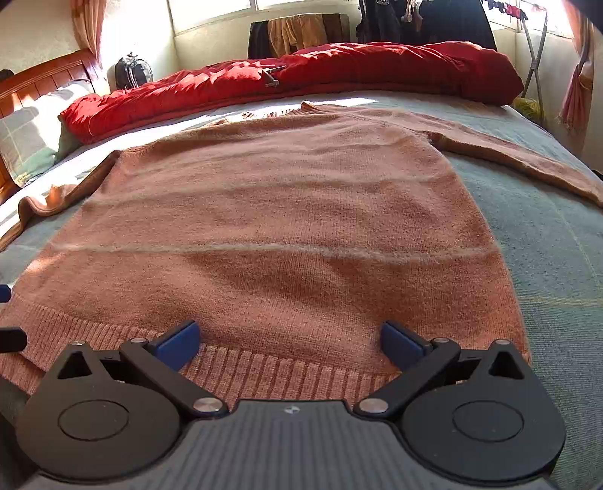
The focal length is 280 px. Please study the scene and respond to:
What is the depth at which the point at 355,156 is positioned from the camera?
27.7cm

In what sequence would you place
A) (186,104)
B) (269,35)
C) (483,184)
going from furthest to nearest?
(269,35), (186,104), (483,184)

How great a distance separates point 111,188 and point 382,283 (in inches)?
15.22

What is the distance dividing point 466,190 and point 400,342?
16.2 centimetres

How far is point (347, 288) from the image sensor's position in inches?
6.23

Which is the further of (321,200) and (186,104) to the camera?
(186,104)

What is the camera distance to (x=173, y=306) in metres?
0.164

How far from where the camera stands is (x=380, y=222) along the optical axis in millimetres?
193

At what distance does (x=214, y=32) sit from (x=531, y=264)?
9.045 ft

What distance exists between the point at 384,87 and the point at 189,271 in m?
0.728

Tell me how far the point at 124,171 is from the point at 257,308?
0.363 meters

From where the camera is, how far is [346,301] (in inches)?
5.97

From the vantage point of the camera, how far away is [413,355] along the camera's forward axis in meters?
0.094

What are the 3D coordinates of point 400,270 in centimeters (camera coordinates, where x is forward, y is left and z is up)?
(16.0, -6.5, -0.7)

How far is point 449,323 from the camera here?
13.1 cm

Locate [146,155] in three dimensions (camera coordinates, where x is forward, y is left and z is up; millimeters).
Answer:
(397, 242, 171)

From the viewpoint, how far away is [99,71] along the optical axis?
1.121 metres

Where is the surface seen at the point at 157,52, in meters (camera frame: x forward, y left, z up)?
(1.729, 1.166, 1.785)

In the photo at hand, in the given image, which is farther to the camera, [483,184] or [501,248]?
[483,184]

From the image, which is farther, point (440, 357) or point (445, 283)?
point (445, 283)

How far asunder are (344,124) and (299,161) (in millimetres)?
150

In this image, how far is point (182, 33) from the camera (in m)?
1.839

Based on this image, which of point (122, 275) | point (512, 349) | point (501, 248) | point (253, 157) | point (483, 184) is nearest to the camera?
point (512, 349)
